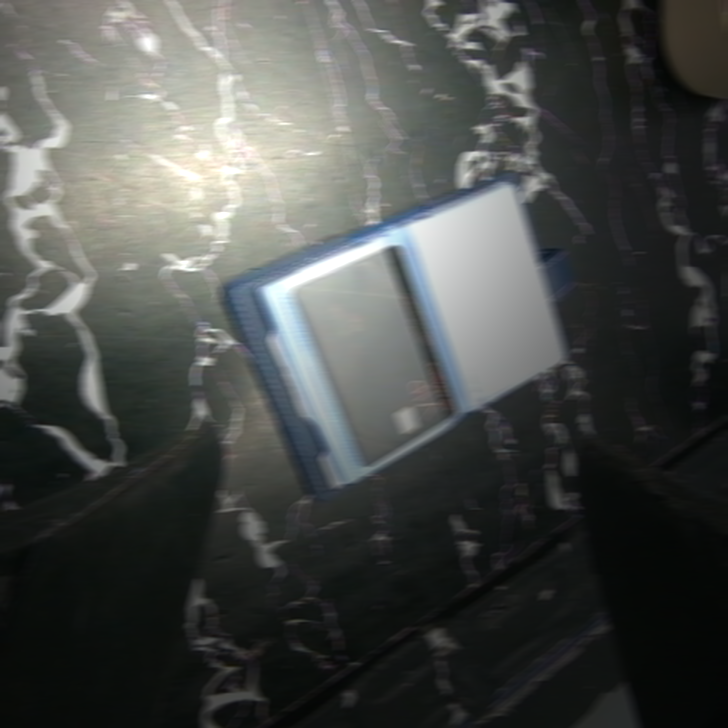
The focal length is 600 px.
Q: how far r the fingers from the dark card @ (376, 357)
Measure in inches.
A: 4.5 inches
